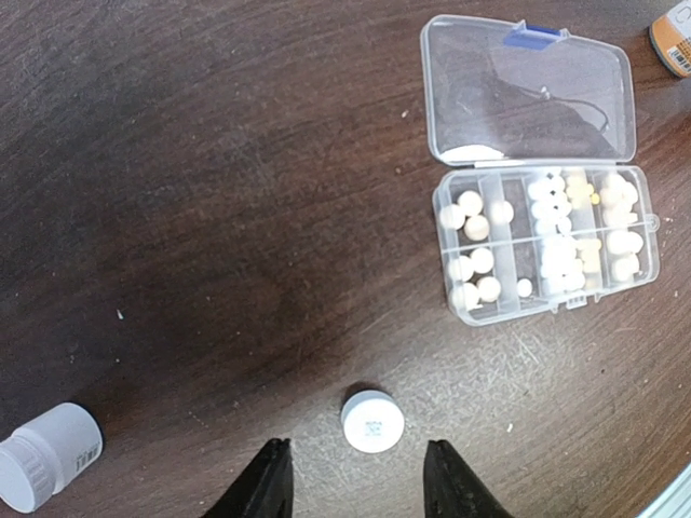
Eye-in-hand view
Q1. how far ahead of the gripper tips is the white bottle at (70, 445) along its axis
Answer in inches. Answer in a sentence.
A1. Moving straight along its axis, the tool tip reaches the level of the white bottle at (70, 445) after 0.3in.

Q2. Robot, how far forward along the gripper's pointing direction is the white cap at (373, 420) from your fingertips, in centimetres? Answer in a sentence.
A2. The remaining forward travel before the fingers are even with the white cap at (373, 420) is 4.1cm.

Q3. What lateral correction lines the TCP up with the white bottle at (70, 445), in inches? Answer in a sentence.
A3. The lateral offset of the white bottle at (70, 445) from the gripper fingertips is 5.0in to the left.

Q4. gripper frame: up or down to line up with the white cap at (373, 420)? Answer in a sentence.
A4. For pointing at the white cap at (373, 420), the required vertical shift in the end effector's frame is down.

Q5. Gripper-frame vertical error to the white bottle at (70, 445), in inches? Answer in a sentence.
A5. The gripper's vertical error to the white bottle at (70, 445), expressed in its own frame, is 1.2in down.

